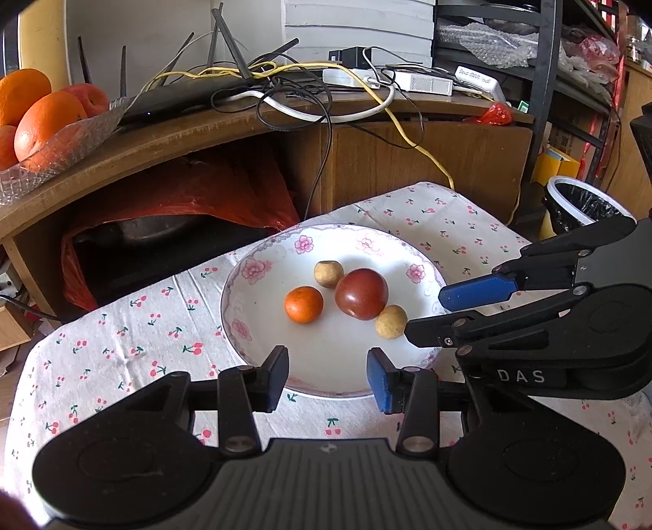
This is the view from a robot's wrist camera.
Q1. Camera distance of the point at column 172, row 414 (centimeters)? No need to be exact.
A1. It's about 7 cm away.

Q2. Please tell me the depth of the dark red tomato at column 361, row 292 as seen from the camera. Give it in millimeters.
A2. Roughly 220 mm from the viewpoint.

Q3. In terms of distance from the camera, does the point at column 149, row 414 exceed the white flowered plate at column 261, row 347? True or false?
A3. False.

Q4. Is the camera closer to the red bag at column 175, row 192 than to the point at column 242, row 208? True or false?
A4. True.

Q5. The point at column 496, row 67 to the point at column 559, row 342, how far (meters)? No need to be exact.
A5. My estimate is 0.64 m.

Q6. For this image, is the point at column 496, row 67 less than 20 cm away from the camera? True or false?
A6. False.

